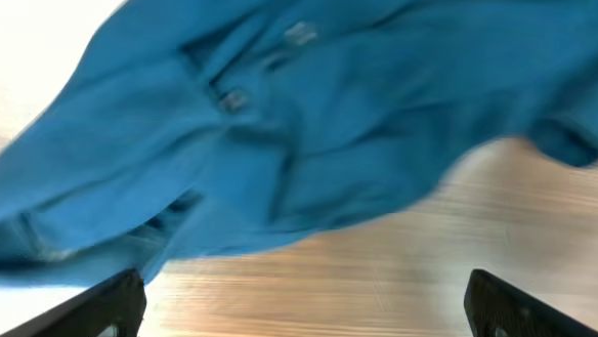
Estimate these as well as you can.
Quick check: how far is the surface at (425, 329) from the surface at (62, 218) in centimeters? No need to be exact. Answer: 29 cm
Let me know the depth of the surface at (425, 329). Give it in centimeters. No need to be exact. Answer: 29 cm
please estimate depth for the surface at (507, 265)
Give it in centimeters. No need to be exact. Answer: 28 cm
